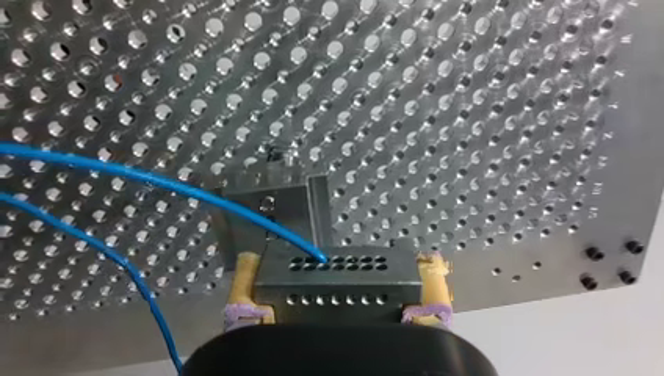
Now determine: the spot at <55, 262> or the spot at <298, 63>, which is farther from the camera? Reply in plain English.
The spot at <55, 262> lies farther out.
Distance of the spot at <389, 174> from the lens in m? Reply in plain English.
I'd say 0.297 m.
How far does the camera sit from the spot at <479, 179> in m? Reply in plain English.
About 0.301 m.
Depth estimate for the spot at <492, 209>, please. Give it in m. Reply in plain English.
0.314 m from the camera.
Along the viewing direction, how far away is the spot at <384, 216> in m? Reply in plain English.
About 0.312 m from the camera.
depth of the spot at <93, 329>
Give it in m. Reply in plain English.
0.340 m, roughly.
